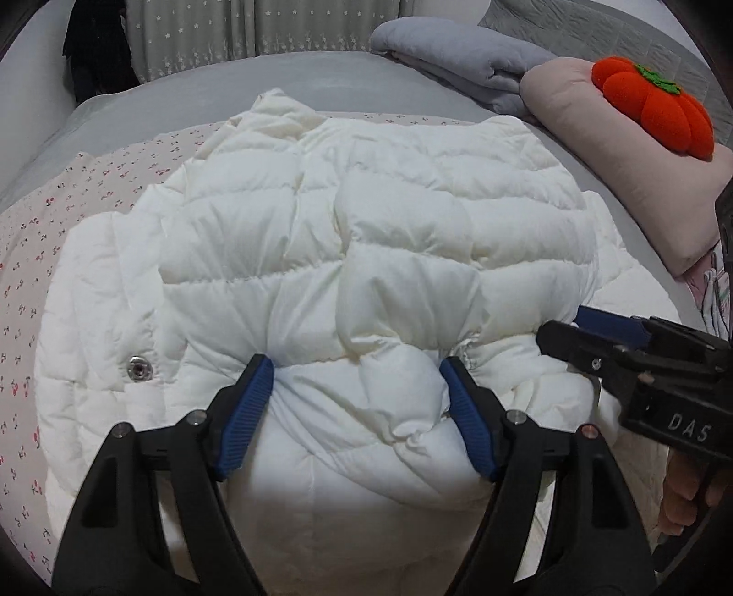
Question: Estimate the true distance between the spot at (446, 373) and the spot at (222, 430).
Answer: 0.079m

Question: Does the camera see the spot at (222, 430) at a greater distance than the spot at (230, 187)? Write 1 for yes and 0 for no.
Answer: 0

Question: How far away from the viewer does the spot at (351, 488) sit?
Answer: 0.078m

